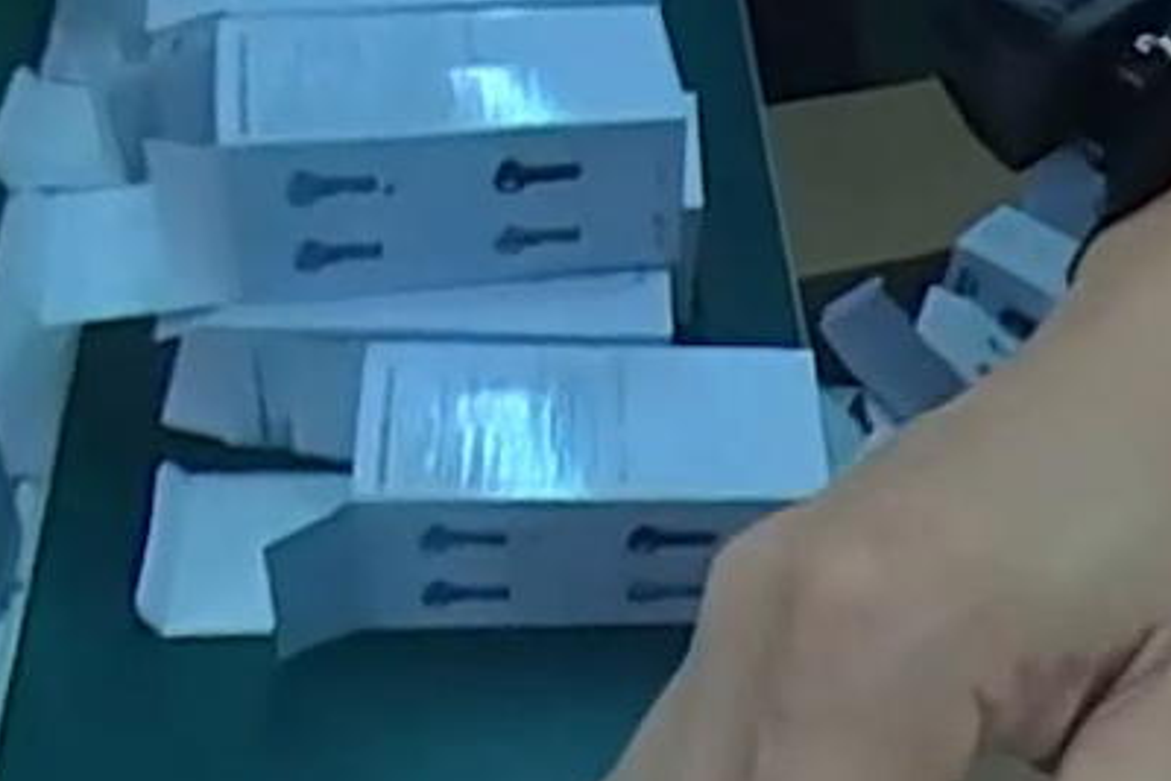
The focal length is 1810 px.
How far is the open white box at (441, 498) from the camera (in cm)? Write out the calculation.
Edge pixels: (149, 515), (831, 463)
True size ~ 24.2 cm
Size in pixels = sqrt((831 - 149)**2 + (515 - 463)**2) = 684 px
Distance from the camera = focal length * true size / size in pixels = 1810 * 24.2 / 684 = 64.0 cm
